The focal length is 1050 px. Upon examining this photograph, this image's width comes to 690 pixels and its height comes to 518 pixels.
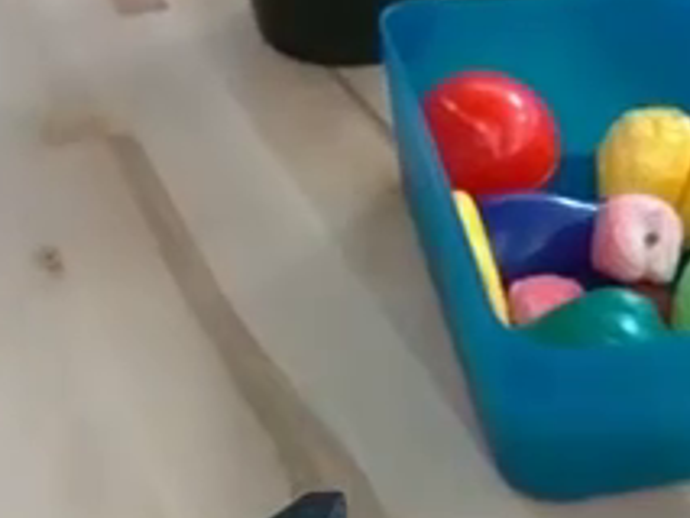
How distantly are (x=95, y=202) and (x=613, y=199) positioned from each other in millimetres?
187

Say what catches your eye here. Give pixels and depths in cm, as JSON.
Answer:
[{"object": "teal tupperware", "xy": [681, 416], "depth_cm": 26.5}]

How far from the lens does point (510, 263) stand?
13.02 inches

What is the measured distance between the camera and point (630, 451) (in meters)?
0.27

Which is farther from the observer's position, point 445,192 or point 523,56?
point 523,56

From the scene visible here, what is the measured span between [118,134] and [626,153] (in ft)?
0.66

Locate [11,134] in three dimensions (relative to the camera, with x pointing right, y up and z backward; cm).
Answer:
(-12.7, 4.7, -43.7)

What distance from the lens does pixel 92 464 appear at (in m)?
0.30

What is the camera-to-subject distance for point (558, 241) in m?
0.33

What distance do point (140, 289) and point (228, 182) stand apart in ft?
0.21

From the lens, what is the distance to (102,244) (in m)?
0.38

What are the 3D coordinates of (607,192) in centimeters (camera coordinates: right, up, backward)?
(9.1, 2.3, -36.0)

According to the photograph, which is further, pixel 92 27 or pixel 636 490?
pixel 92 27

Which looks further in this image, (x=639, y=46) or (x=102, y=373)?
(x=639, y=46)

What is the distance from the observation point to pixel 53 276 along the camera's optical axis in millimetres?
369

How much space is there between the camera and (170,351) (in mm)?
338

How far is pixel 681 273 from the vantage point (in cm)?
33.3

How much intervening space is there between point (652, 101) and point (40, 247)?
9.07 inches
